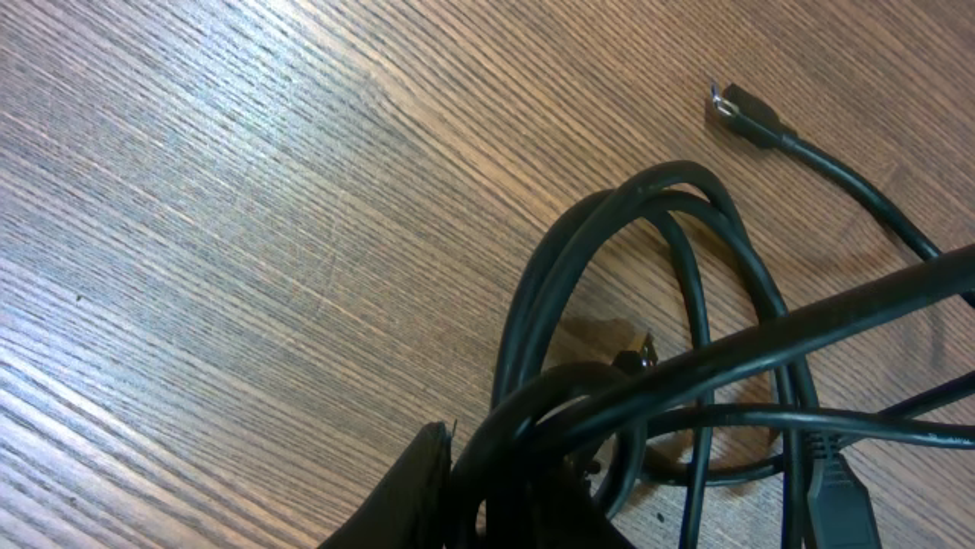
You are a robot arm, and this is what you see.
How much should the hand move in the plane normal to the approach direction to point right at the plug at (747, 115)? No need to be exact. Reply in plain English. 0.09 m right and 0.05 m up, then it's aligned.
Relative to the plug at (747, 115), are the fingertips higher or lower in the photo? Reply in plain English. In the photo, the fingertips appear lower than the plug at (747, 115).
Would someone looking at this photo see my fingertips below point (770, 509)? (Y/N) N.
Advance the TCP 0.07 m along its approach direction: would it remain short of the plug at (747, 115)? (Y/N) Y
